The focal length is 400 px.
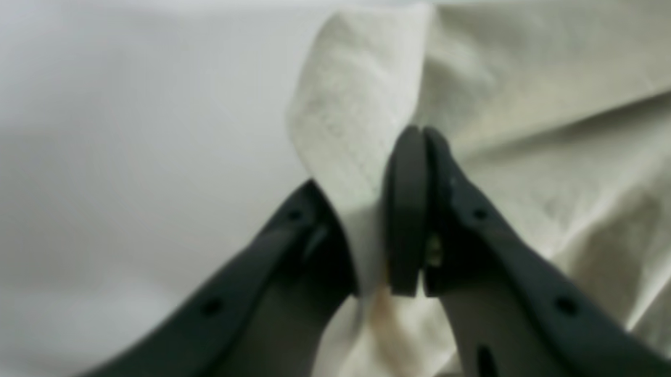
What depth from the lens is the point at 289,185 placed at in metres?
0.175

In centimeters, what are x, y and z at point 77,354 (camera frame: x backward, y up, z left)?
(-19.3, -7.3, 11.2)

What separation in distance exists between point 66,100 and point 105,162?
0.028 metres

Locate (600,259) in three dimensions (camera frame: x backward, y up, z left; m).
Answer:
(-0.139, -0.028, -0.102)

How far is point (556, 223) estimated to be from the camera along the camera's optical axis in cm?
13.4

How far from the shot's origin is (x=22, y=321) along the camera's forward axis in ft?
0.627

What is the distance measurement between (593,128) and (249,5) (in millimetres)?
144

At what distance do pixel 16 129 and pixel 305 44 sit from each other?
0.396 feet

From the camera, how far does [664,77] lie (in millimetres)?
126

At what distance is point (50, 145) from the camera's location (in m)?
0.177

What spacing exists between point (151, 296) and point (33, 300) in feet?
0.161

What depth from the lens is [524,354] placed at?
0.060 m

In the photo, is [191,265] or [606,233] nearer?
[606,233]

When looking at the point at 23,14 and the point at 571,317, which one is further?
the point at 23,14

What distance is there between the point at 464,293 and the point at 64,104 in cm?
17.2

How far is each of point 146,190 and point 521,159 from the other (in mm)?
153

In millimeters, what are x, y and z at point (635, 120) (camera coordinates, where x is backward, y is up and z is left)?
(-131, 25, -111)

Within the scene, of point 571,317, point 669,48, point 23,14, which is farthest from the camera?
point 23,14

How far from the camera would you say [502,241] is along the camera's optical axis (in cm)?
7.3

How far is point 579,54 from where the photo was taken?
0.130m

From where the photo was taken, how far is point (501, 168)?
0.139 metres

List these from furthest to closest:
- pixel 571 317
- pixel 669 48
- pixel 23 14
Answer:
pixel 23 14, pixel 669 48, pixel 571 317

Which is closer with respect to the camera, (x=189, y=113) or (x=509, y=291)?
(x=509, y=291)
